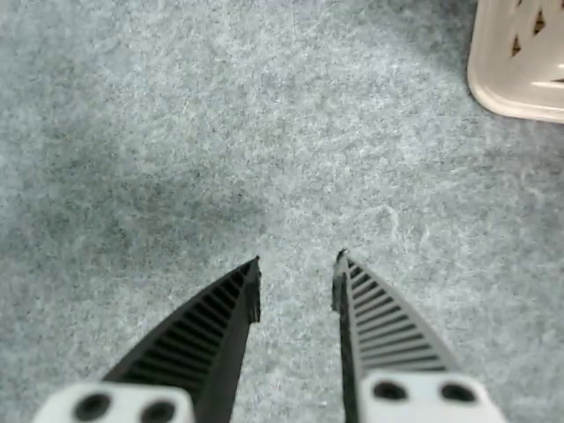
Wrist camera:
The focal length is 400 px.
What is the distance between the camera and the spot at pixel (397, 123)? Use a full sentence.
The spot at pixel (397, 123) lies at roughly 16.8 centimeters from the camera.

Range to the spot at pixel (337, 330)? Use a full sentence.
In camera coordinates, the spot at pixel (337, 330) has a depth of 16.5 centimeters.

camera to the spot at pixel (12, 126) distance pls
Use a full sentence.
The distance between the lens and the spot at pixel (12, 126) is 18.8 centimeters.

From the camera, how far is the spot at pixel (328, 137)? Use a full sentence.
The camera sees the spot at pixel (328, 137) at a depth of 17.1 centimeters.

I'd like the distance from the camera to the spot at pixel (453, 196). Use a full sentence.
The spot at pixel (453, 196) appears at a camera distance of 16.4 centimeters.

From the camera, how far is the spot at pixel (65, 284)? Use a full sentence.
Along the camera's viewing axis, the spot at pixel (65, 284) is 18.1 centimeters out.

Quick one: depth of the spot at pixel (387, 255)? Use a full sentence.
Relative to the camera, the spot at pixel (387, 255) sits at a depth of 16.6 centimeters.

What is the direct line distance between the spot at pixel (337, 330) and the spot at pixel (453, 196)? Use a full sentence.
In the real scene, the spot at pixel (337, 330) and the spot at pixel (453, 196) are separated by 7.3 centimeters, point to point.

